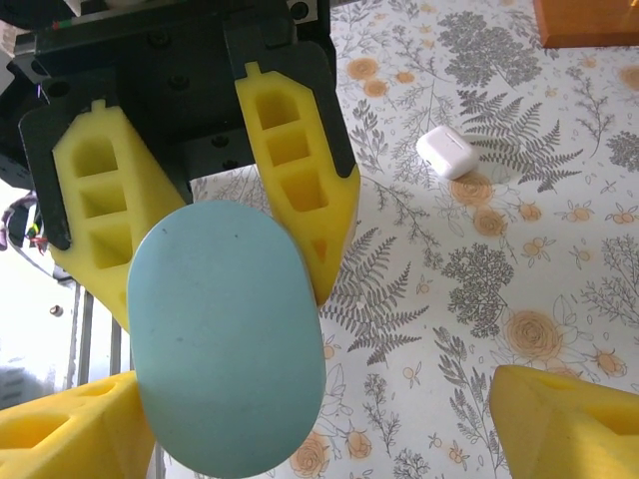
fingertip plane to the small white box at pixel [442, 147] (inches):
12.4
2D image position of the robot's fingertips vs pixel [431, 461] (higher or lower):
higher
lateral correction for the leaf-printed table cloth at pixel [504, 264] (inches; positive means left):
-6.3
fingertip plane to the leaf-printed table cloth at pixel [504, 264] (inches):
9.0
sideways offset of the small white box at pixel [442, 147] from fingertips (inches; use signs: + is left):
-4.7
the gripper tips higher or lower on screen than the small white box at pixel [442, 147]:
lower
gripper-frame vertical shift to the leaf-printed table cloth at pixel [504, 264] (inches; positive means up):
-3.6
